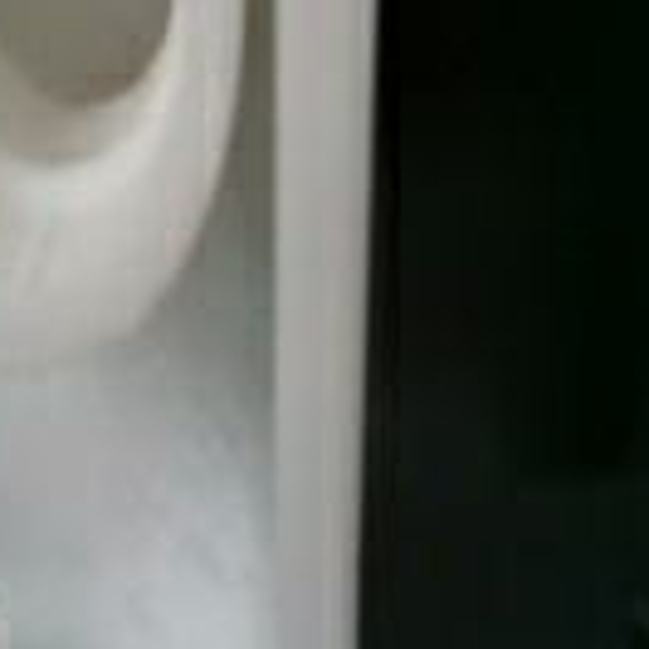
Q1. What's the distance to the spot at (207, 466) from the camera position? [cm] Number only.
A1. 8.9

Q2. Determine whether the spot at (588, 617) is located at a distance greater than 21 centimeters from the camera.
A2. No

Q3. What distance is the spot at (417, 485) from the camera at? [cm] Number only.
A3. 9.7

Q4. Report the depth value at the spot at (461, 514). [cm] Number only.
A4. 9.8

